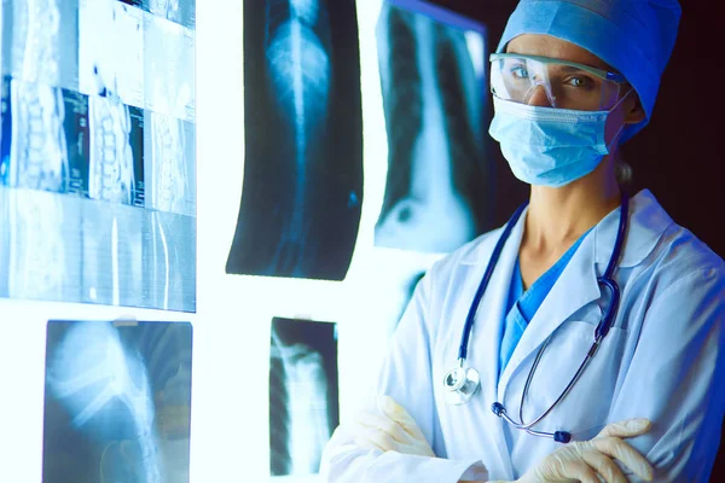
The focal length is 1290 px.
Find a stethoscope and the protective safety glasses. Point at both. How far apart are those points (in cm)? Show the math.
Stethoscope: pixel (470, 377), depth: about 151.2 cm
Protective safety glasses: pixel (554, 82), depth: about 152.9 cm
Difference in the image plane: about 36.1 cm
Depth difference = 152.9 - 151.2 = 1.7 cm
Distance = sqrt(difference in the image plane^2 + depth difference^2) = sqrt(36.1^2 + 1.7^2) = 36.1 cm
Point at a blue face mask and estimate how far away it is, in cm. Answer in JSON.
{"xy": [550, 141], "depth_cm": 151.6}
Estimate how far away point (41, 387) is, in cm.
131.1
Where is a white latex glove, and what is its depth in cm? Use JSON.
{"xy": [387, 430], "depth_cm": 149.4}
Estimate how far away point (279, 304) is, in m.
1.570
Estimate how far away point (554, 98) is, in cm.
152.4
